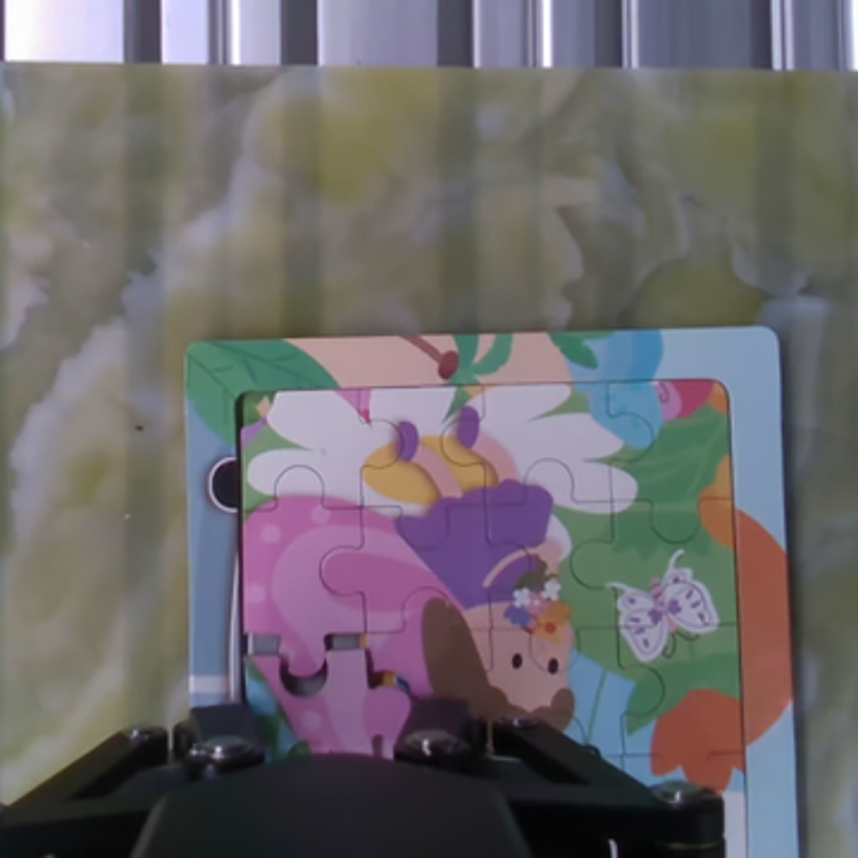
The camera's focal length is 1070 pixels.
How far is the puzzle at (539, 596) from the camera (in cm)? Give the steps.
Actual size ~ 14.5 cm
Opposite edges: (194, 604), (785, 591)
Size in the image = sqrt((785 - 194)**2 + (604 - 591)**2) = 591 px
Depth = focal length * actual size / size in the image = 1070 * 14.5 / 591 = 26.3 cm
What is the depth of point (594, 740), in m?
0.261
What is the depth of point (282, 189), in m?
0.272
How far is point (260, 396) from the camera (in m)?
0.265
